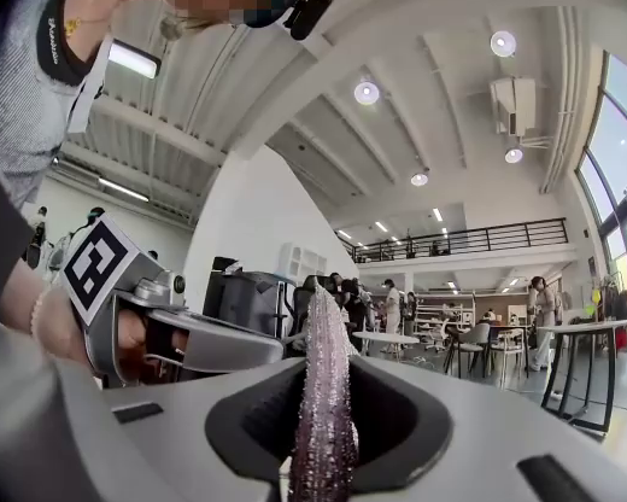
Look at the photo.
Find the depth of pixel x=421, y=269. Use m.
4.83

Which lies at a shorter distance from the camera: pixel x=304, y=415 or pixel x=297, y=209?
pixel x=304, y=415

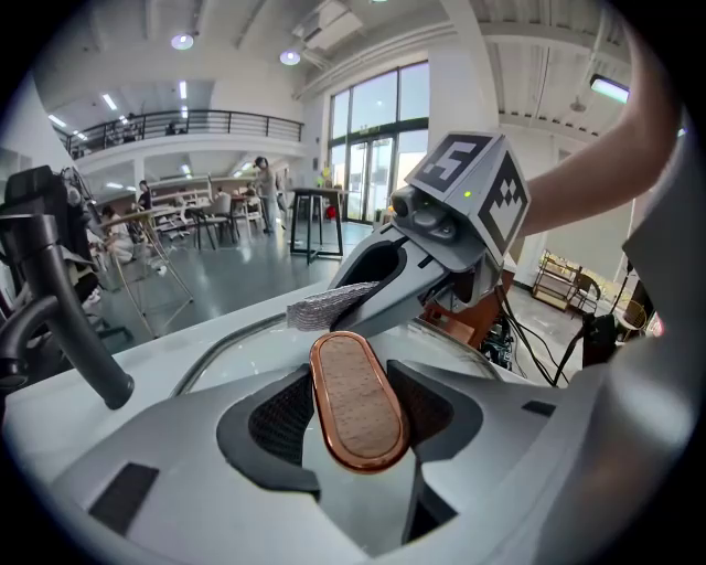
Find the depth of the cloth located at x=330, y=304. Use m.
0.11

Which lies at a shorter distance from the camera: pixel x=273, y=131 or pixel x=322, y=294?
pixel x=322, y=294

